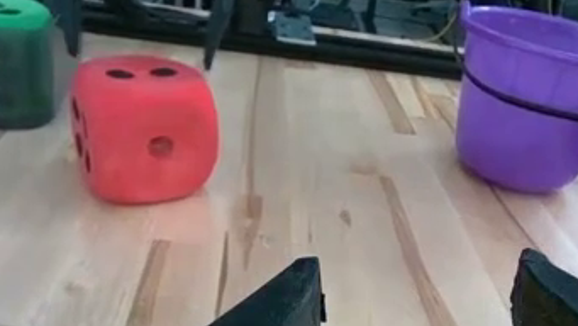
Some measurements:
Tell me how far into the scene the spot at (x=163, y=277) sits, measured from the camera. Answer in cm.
approximately 33.1 centimetres
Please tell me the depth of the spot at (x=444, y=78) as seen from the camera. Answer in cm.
approximately 74.4 centimetres
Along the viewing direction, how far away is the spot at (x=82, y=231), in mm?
approximately 363 millimetres
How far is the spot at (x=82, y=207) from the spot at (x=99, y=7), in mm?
approximately 416 millimetres
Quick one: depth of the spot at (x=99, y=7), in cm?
approximately 72.6 centimetres
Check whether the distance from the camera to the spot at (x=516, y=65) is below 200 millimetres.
no
